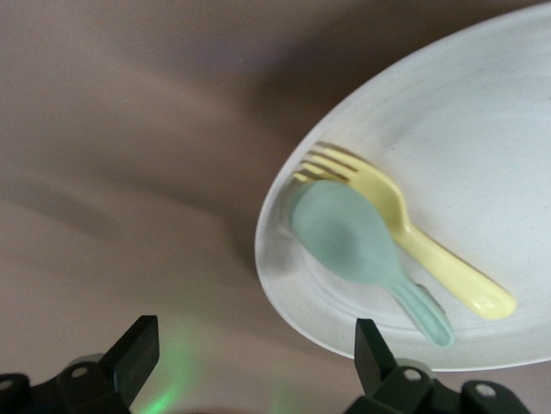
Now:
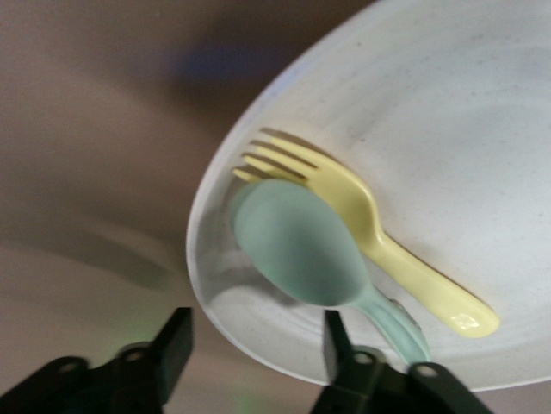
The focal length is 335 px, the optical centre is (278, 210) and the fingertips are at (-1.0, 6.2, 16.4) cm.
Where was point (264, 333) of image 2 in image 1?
[309, 311]
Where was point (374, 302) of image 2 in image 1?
[403, 285]
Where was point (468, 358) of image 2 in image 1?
[489, 339]
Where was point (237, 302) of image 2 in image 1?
[288, 283]
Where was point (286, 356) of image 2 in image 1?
[327, 333]
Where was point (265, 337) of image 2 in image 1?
[310, 315]
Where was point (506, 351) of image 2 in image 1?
[524, 332]
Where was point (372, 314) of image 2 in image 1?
[401, 296]
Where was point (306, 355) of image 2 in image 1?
[344, 334]
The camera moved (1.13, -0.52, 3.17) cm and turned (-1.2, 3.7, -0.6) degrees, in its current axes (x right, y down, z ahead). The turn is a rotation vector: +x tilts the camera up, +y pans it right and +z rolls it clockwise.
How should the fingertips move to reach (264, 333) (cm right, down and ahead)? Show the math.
Match in image 1: (309, 311)
Lens distortion: small
With the camera's turn undone = (309, 311) rotated by (1.2, -3.7, 0.6) degrees = (286, 303)
Disparity in y = 303 - 333 = -30 px
Pixels from centre = 303 - 210 = 93 px
Depth = (focal length × move down - pixels from centre × move ahead) / disparity = (335 × (-0.52) - 93 × 3.17) / (-30) = (-174.2 - 294.81) / (-30) = -469.01 / (-30) = 15.6 cm
Right of the camera = (x - centre x) × depth / focal length = (264 - 278) × 15.6 / 335 = -0.7 cm
Down from the camera = (y - centre y) × depth / focal length = (333 - 210) × 15.6 / 335 = 5.7 cm
Offset = (right, down, depth) - fingertips = (-0.7, 5.7, 15.6) - (-1.0, 6.2, 16.4) = (0.3, -0.5, -0.8) cm
Between the fingers? yes
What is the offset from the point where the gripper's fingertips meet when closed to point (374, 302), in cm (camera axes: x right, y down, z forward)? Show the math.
Match in image 1: (403, 285)
Lens distortion: small
With the camera's turn undone = (403, 285) rotated by (1.2, -3.7, 0.6) degrees = (378, 277)
Disparity in y = 277 - 302 = -25 px
Pixels from centre = 277 - 210 = 67 px
Depth = (focal length × move down - pixels from centre × move ahead) / disparity = (335 × (-0.52) - 67 × 3.17) / (-25) = (-174.2 - 212.39) / (-25) = -386.59 / (-25) = 15.5 cm
Right of the camera = (x - centre x) × depth / focal length = (374 - 278) × 15.5 / 335 = 4.4 cm
Down from the camera = (y - centre y) × depth / focal length = (302 - 210) × 15.5 / 335 = 4.3 cm
Offset = (right, down, depth) - fingertips = (4.4, 4.3, 15.5) - (-1.0, 6.2, 16.4) = (5.4, -1.9, -0.9) cm
Between the fingers? no
